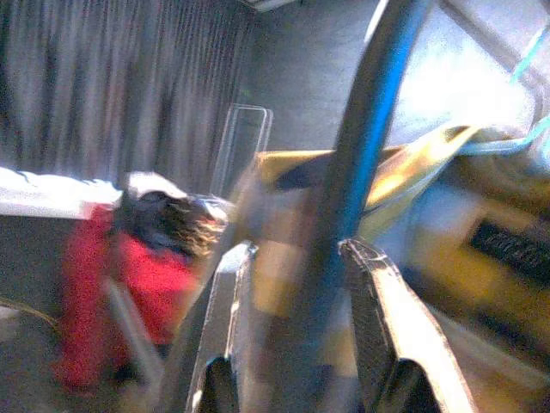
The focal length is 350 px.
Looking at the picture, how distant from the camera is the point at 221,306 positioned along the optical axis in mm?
80

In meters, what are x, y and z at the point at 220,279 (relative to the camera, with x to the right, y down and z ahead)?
(-0.015, 0.017, 0.088)

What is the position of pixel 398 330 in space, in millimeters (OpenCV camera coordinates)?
(24, 25, 71)

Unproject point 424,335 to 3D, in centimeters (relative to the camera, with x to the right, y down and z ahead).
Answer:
(2.9, 2.5, 7.1)

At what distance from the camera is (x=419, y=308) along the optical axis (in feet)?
0.25

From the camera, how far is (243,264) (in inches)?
3.78

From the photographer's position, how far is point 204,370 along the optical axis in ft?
0.22

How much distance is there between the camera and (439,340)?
0.230ft

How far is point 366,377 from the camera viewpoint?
79 mm

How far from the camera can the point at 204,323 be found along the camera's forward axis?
0.08m

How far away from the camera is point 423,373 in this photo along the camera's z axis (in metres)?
0.07

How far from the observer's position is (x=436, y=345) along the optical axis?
6.9 cm
